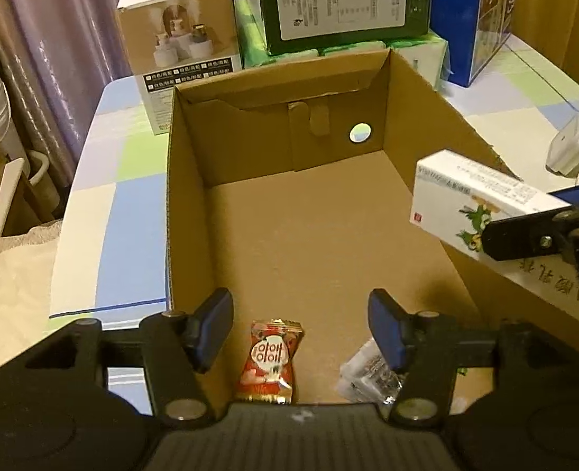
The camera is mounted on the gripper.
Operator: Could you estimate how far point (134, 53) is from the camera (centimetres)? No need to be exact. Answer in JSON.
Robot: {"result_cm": 40}
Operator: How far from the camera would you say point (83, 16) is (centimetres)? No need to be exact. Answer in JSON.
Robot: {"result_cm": 111}
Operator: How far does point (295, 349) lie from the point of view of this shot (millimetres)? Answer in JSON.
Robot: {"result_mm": 294}
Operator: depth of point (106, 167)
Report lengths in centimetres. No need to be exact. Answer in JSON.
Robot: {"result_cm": 46}
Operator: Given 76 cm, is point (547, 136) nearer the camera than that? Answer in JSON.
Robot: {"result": true}
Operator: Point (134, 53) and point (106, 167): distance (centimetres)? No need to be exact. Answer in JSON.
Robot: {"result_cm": 15}
